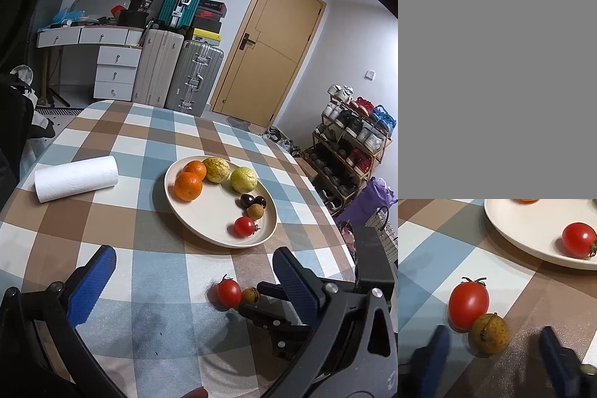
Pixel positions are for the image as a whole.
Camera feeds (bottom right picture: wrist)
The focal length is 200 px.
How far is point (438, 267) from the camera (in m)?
0.194
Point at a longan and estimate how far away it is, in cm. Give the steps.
Position in the image: (488, 334)
Edge pixels: (475, 321), (505, 348)
Apparent size = √((505 − 475)² + (348 − 321)²) = 40 px
Physical size ≈ 2.6 cm
Distance from the camera = focal length × physical size / apparent size = 200 × 2.6 / 40 = 13.0 cm
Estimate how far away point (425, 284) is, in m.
0.185
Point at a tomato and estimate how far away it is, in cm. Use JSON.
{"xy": [468, 304], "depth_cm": 13.5}
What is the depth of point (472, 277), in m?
0.180
